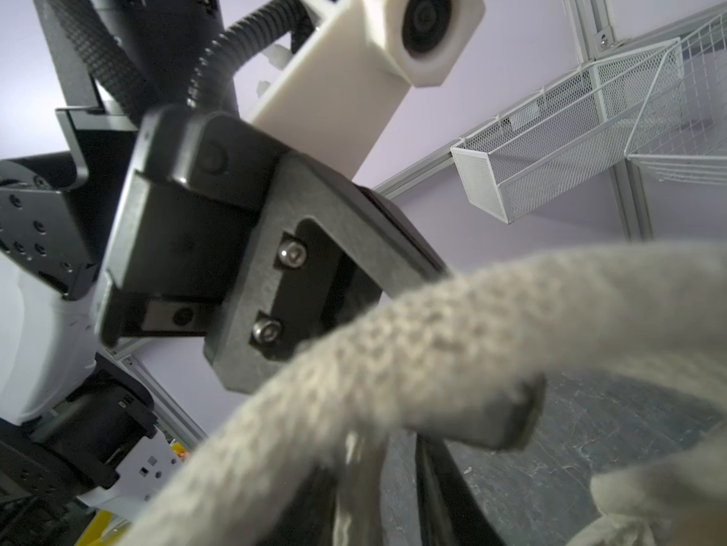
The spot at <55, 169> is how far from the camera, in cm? 16.4 centimetres.
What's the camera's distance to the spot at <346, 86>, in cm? 10.1 centimetres.
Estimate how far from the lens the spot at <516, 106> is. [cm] 49.5 centimetres.
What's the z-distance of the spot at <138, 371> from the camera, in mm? 665 millimetres.
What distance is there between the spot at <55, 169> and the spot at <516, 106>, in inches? 22.6 inches.
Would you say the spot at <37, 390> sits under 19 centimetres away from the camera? No.
